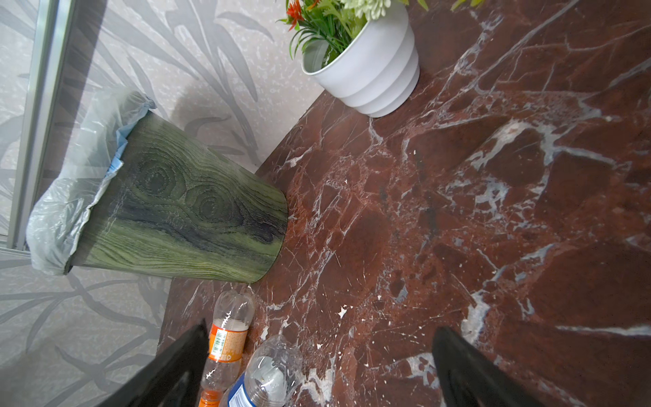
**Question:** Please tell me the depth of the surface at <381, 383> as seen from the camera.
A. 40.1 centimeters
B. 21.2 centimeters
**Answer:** B.

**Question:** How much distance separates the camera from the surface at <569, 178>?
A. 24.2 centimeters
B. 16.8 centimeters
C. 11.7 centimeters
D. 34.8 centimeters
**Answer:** B.

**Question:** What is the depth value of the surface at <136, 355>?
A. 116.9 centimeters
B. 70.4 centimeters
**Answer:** B.

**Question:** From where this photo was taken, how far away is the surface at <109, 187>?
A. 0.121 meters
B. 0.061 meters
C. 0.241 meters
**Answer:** C.

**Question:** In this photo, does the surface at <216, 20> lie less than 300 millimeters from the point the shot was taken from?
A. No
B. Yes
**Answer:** A.

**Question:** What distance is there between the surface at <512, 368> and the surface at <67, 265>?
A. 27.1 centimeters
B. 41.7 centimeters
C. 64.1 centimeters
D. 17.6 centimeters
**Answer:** B.

